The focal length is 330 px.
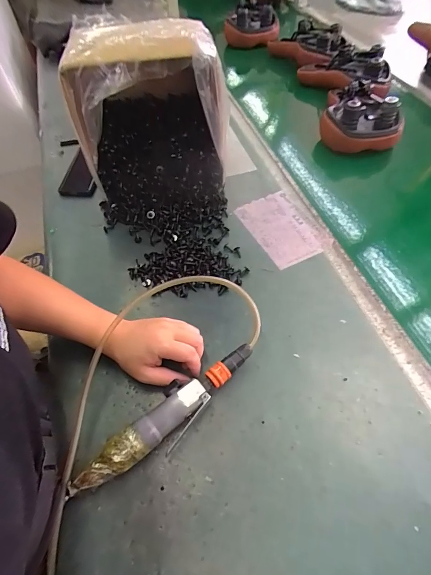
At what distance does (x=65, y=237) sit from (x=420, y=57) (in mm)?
1598

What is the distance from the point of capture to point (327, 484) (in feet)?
1.341

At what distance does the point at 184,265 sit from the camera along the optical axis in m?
0.601

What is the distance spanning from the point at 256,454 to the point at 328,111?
2.520ft

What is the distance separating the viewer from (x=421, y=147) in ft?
3.403

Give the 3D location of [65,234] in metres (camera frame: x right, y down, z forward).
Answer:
(-0.301, -0.106, 0.669)

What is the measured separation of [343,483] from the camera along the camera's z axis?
40.9 cm

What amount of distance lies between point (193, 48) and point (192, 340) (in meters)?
0.437

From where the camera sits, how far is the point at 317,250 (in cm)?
63.3

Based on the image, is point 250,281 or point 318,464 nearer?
point 318,464

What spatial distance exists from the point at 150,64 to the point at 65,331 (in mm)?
438

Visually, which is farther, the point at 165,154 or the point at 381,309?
the point at 165,154

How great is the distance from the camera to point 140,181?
67.3 centimetres

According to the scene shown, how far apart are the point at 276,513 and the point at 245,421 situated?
0.357 ft

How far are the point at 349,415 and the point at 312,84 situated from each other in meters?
0.997

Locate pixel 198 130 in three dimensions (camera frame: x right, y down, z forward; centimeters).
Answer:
(-3.4, -32.0, 67.9)

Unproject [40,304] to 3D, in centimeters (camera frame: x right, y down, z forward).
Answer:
(-23.9, 2.4, 45.5)

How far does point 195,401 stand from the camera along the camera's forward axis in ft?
1.438

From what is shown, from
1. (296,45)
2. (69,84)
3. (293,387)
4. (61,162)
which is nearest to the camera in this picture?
(293,387)

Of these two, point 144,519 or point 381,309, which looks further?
point 381,309

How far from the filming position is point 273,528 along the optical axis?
382 mm

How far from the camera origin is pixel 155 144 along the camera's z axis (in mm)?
681

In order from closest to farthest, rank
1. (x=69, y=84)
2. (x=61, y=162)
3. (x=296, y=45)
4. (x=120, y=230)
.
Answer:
(x=69, y=84)
(x=120, y=230)
(x=61, y=162)
(x=296, y=45)
